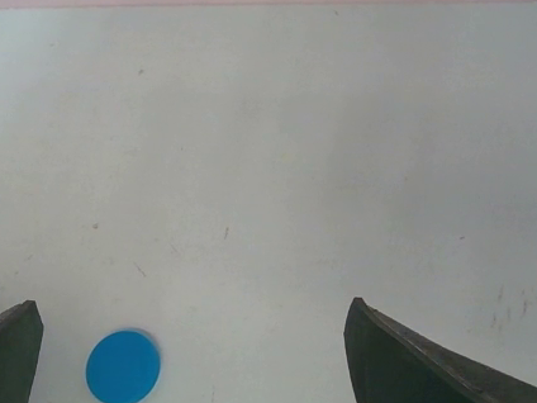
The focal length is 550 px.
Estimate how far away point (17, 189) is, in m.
0.464
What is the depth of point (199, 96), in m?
0.459
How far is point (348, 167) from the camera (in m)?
0.388
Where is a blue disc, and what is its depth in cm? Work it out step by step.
Position in the image: (123, 369)
Opposite edges: (87, 386), (159, 350)
Size in pixels = √((159 - 87)² + (386 - 350)²) = 80 px
Real size ≈ 5.2 cm
Distance = focal length · real size / size in pixels = 550 · 5.2 / 80 = 35.8 cm
